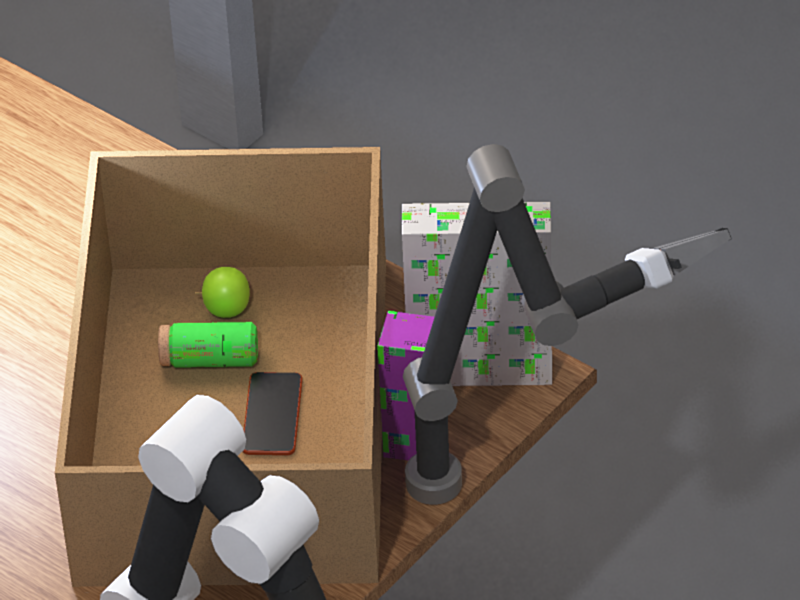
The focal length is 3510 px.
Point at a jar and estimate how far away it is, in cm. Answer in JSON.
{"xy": [208, 344], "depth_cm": 480.3}
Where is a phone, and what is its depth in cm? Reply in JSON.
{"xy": [272, 413], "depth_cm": 476.7}
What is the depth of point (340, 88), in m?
6.192
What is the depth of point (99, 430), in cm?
476.7
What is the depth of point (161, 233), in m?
4.938
